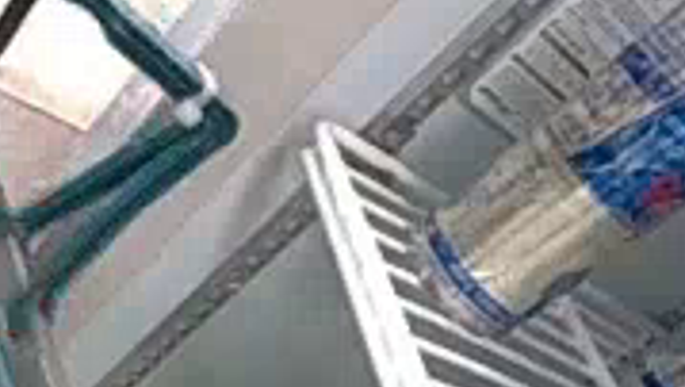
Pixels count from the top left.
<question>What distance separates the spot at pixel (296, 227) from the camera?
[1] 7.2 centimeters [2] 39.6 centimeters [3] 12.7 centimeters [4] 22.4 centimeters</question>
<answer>[2]</answer>
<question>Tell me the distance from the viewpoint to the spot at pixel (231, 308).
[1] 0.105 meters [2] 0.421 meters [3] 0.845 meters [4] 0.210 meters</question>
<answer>[2]</answer>
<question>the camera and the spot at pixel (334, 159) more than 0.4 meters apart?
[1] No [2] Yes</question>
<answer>[1]</answer>
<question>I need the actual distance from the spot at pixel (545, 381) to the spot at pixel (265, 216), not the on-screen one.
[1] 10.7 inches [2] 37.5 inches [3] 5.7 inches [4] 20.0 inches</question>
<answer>[3]</answer>
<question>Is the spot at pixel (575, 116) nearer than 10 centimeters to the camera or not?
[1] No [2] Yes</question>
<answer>[1]</answer>
